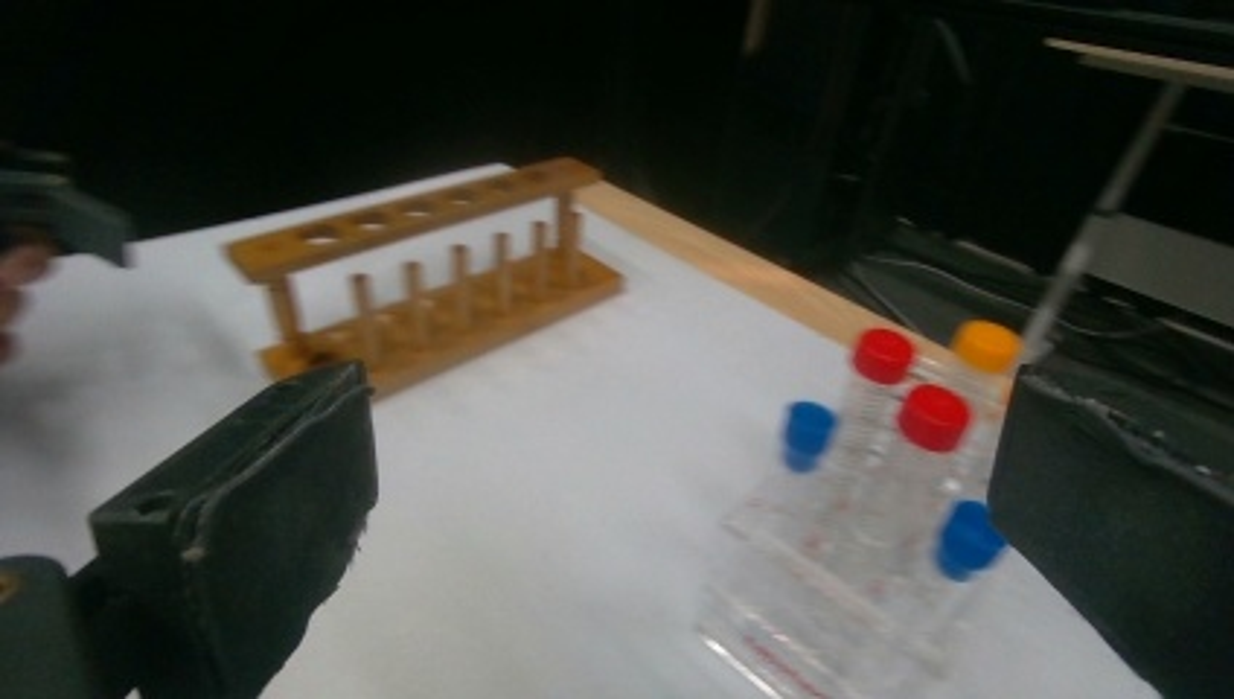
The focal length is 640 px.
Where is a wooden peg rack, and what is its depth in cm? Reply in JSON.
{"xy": [414, 336], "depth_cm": 37.3}
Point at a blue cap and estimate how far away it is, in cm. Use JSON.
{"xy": [970, 540], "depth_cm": 16.8}
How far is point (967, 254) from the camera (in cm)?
202.8
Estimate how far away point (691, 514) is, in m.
0.314
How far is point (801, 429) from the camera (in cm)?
19.8
